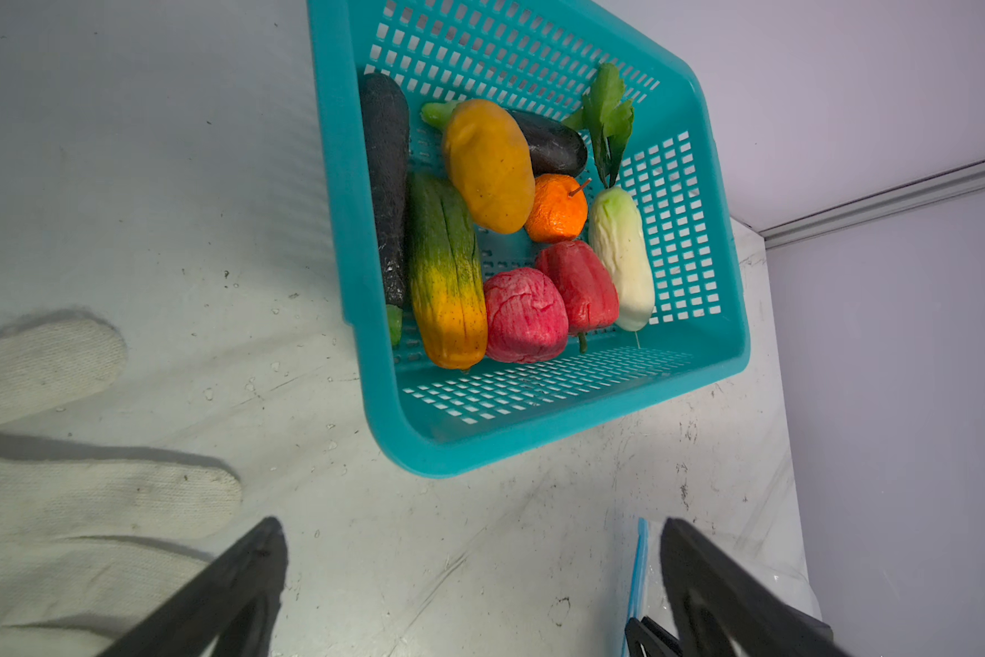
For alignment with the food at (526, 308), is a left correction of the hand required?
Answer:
No.
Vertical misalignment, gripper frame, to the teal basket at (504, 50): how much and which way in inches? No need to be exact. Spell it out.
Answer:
Up five inches.
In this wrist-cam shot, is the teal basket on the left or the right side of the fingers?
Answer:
Right.
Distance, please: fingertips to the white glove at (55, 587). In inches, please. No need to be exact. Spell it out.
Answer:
Seven inches.
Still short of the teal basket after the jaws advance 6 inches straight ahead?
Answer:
Yes.
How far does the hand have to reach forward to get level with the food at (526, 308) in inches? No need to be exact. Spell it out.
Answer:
Six inches.
